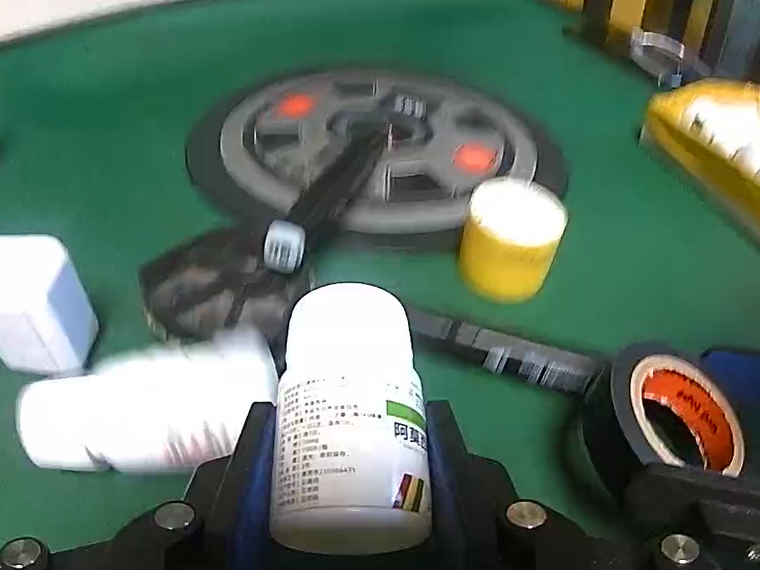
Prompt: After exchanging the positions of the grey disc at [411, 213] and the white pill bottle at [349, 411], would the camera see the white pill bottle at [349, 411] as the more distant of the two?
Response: yes

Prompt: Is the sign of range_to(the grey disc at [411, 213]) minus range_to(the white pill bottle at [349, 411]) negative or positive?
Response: positive

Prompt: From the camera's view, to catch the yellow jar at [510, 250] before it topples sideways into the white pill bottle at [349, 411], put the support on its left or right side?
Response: left

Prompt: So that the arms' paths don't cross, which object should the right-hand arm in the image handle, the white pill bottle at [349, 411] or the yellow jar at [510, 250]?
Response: the yellow jar

